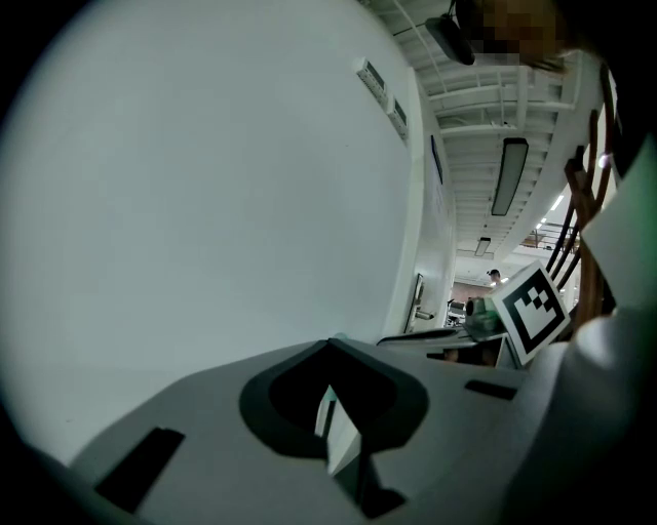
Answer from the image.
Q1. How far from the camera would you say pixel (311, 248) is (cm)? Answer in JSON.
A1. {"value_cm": 15.8}

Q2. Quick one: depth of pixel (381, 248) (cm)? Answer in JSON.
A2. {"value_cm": 26.5}

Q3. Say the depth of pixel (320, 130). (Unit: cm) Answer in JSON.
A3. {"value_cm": 14.3}

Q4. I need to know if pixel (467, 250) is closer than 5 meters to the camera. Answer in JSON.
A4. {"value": true}

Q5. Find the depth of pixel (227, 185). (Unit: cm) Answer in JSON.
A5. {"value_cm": 9.5}

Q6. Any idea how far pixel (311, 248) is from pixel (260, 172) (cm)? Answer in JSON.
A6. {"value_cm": 8.5}

